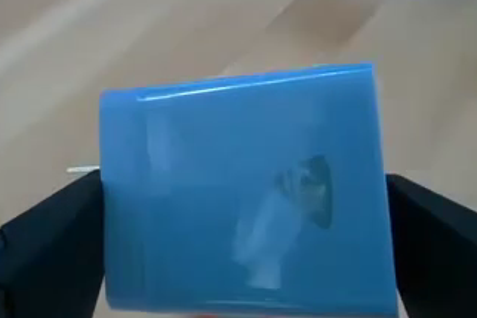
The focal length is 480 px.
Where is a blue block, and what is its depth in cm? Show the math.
Location: (248, 231)
Endpoints: (242, 78), (252, 314)
Size in the image = √((252 - 242)² + (314 - 78)²) = 236 px
Physical size ≈ 4.5 cm
Depth = focal length × physical size / size in the image = 480 × 4.5 / 236 = 9.2 cm
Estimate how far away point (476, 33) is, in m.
0.382
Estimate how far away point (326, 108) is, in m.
0.090
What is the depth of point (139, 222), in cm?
9.6
